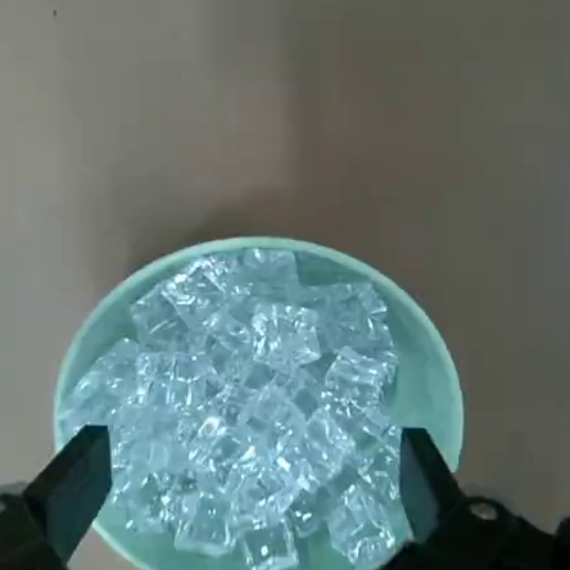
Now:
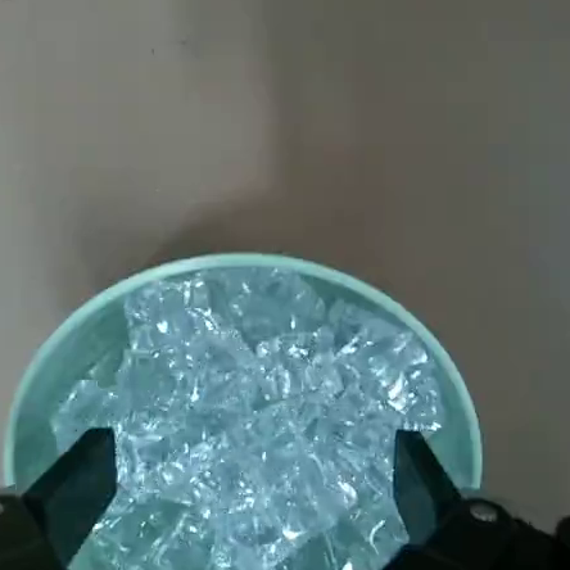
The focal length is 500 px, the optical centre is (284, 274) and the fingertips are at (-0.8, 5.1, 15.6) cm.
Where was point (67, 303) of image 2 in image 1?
[104, 286]
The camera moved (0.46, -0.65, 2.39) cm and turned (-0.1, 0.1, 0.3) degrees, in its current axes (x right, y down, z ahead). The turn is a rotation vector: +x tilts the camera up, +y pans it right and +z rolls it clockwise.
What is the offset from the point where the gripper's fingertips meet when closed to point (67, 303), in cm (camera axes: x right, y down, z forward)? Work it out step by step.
In image 1: (104, 286)
Lens distortion: small
With the camera's turn undone = (104, 286) rotated by (0.1, -0.1, -0.3) degrees = (103, 286)
Parallax in x = 103 - 67 = 36 px
Pixels from centre = 103 - 284 = -181 px
Depth = (focal length * move right - pixels from centre * move ahead) / parallax = (500 * 0.46 - (-181) * 2.39) / 36 = (230 - (-432.59)) / 36 = 662.59 / 36 = 18.4 cm
Right of the camera = (x - centre x) * depth / focal length = (67 - 284) * 18.4 / 500 = -8.0 cm
Down from the camera = (y - centre y) * depth / focal length = (303 - 274) * 18.4 / 500 = 1.1 cm
From the fingertips = (right, down, depth) - fingertips = (-8.0, 1.1, 18.4) - (-0.8, 5.1, 15.6) = (-7.2, -4.0, 2.8) cm
Between the fingers? no
